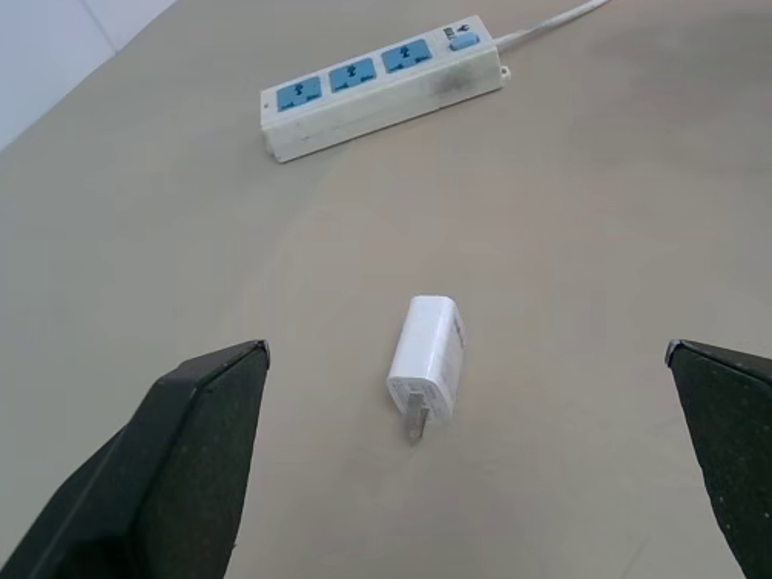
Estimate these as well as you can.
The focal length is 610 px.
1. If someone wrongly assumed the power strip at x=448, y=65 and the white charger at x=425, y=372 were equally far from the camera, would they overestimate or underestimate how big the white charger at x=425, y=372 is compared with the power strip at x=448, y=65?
Overestimate
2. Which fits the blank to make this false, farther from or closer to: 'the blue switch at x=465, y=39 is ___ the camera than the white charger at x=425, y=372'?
Closer to
